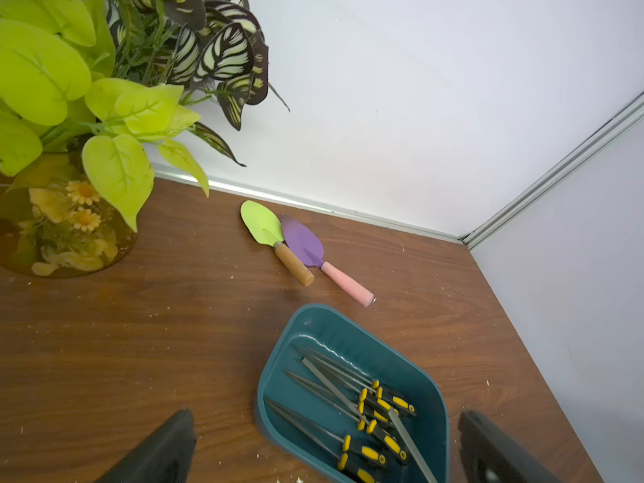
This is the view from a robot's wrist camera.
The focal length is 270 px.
camera-to-point at [574, 138] distance:
633 millimeters
the point at [470, 31] depth (from camera):
421 millimeters
viewer distance to the point at [574, 308]:
608 millimeters
the point at [476, 382] z distance from camera:
503 millimeters
real distance the point at [476, 44] to the point at [574, 308]:
570 millimeters
the point at [531, 249] ↔ the point at [139, 117] distance:
842 millimeters
nearer the camera, the point at [476, 44] or the point at [531, 249]:
the point at [476, 44]
